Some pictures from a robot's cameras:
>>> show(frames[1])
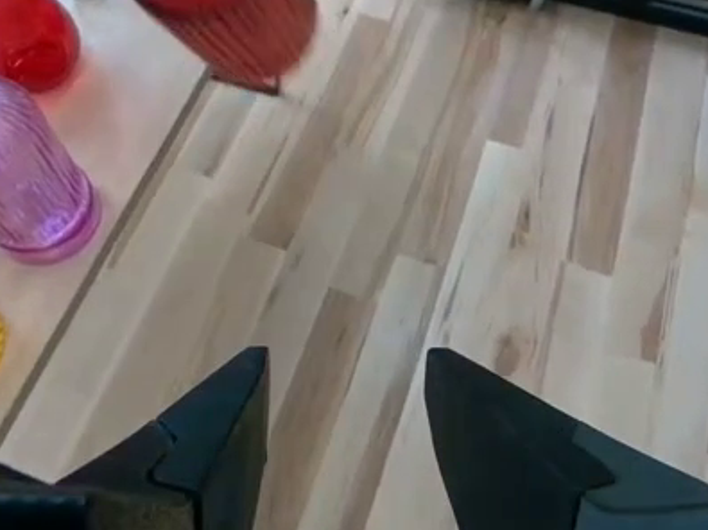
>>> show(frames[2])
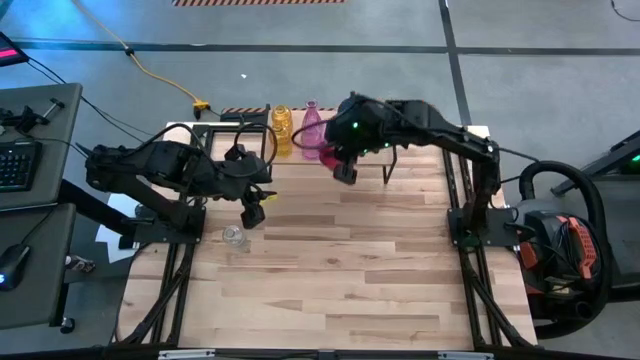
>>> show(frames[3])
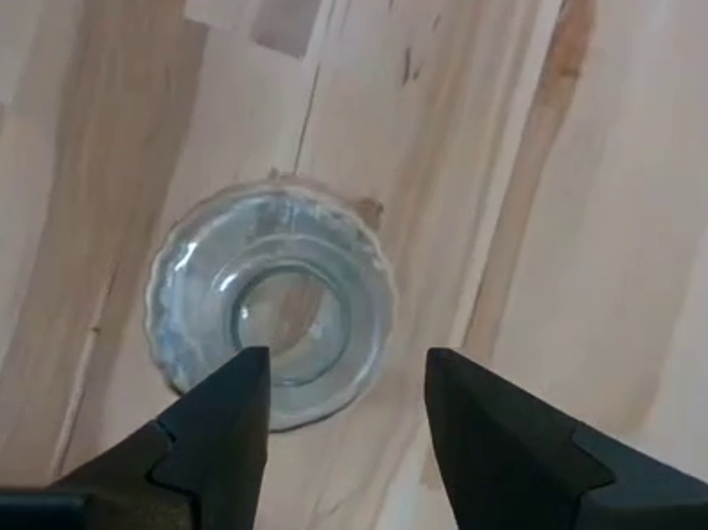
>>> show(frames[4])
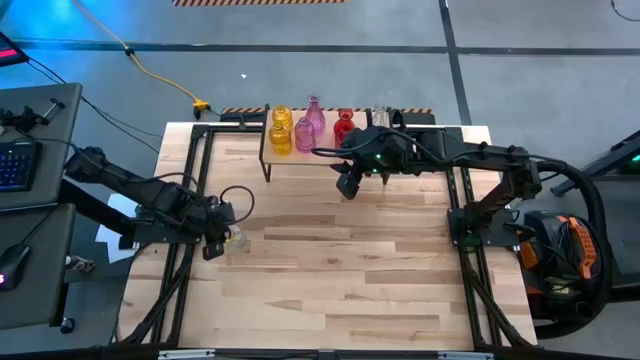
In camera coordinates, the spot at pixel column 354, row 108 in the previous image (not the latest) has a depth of 21 cm.
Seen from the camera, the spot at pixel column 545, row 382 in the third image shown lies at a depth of 23 cm.
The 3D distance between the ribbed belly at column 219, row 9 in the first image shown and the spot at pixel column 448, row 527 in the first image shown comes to 37 cm.
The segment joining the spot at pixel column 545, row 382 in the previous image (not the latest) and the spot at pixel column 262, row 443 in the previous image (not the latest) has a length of 17 cm.
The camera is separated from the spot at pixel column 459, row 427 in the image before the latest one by 9 cm.
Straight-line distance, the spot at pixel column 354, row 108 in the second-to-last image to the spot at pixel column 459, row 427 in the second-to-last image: 15 cm.
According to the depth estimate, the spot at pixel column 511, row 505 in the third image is 8 cm from the camera.
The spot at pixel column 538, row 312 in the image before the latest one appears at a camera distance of 23 cm.
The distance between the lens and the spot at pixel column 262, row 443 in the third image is 9 cm.
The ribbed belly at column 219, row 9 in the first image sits 20 cm from the camera.
